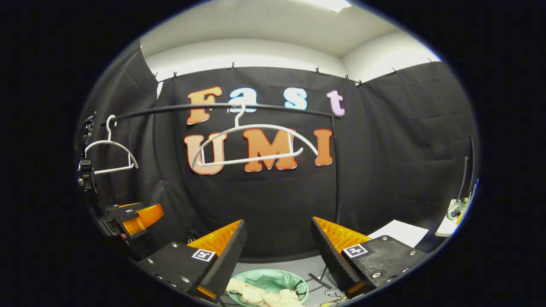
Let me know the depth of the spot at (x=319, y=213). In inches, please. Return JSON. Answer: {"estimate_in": 39.2}
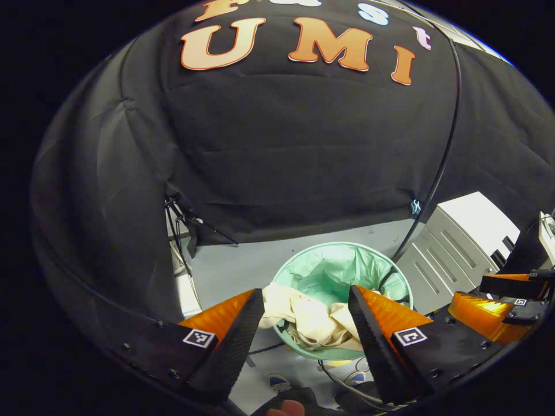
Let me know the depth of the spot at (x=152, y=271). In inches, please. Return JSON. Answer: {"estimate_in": 23.0}
